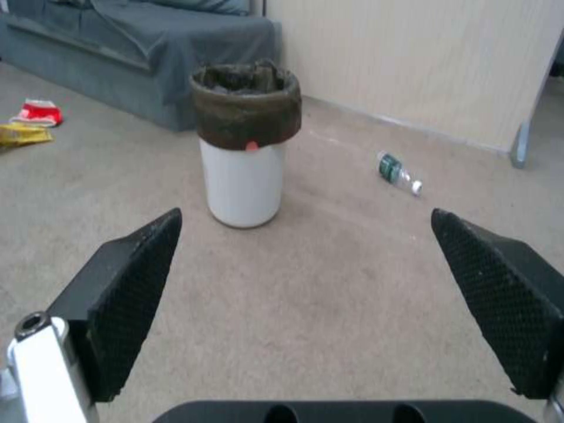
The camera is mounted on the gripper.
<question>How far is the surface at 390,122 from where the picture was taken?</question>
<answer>Around 1.456 metres.</answer>
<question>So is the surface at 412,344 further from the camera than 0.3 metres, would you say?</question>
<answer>Yes.</answer>
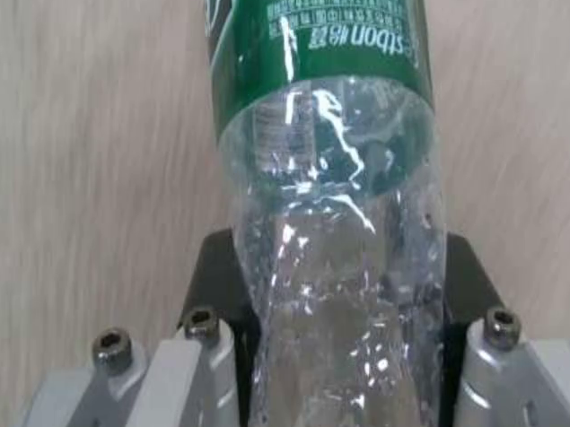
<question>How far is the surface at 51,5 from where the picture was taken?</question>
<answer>Around 0.168 metres.</answer>
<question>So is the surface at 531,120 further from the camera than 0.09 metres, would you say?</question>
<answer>Yes.</answer>
